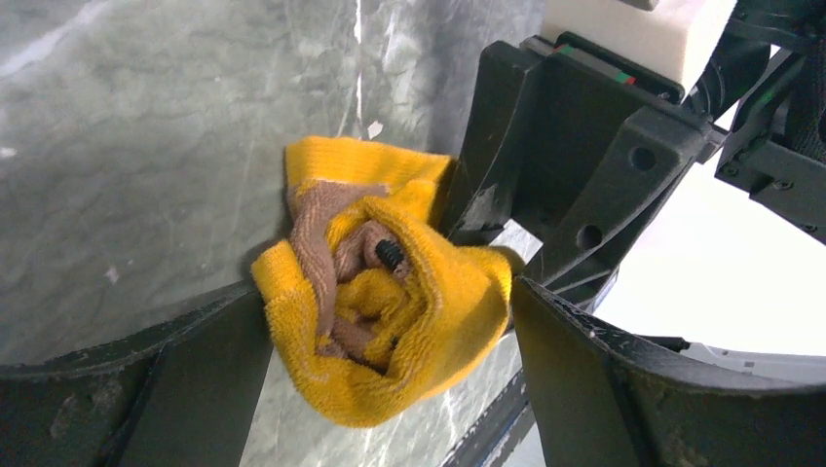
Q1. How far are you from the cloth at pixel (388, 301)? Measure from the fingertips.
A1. Approximately 0.6in

